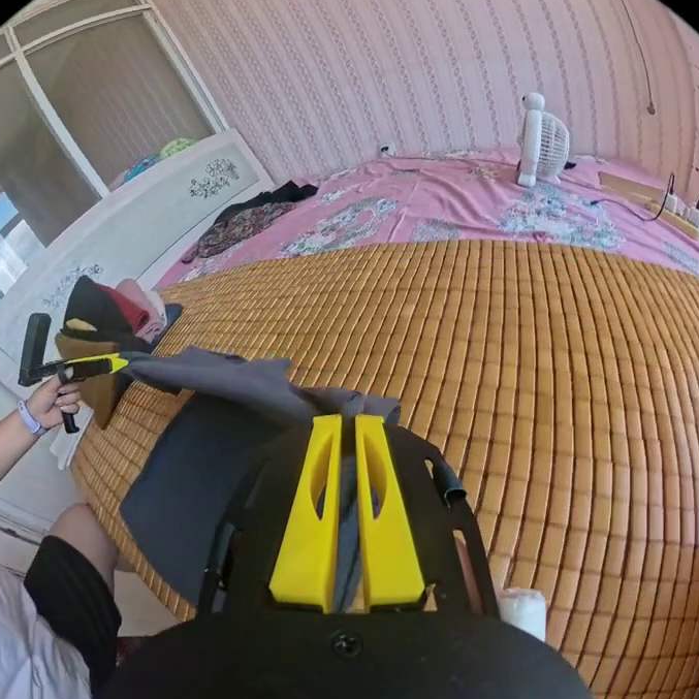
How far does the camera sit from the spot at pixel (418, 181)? roughly 91.6 cm
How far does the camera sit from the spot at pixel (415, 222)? roughly 66.6 cm
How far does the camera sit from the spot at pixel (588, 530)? roughly 16.4 cm
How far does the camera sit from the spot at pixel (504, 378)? roughly 30.5 cm
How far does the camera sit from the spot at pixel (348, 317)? roughly 47.9 cm
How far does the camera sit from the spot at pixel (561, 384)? roughly 27.4 cm
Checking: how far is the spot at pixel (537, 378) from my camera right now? roughly 29.2 cm
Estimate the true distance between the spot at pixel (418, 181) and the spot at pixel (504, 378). roughly 86.7 cm
